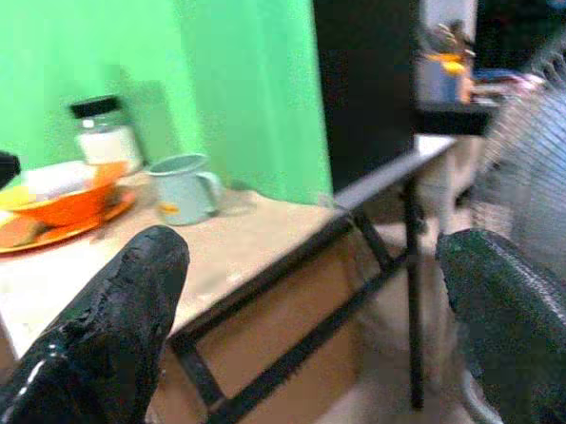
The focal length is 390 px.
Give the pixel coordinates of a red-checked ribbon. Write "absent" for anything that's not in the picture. absent
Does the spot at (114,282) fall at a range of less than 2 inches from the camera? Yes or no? no
